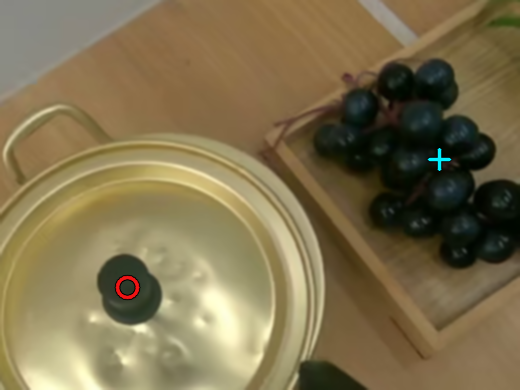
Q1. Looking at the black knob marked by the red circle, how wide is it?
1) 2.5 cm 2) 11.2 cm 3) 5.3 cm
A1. 1

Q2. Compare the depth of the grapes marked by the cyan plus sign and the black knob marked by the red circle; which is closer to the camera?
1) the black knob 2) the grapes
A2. 1

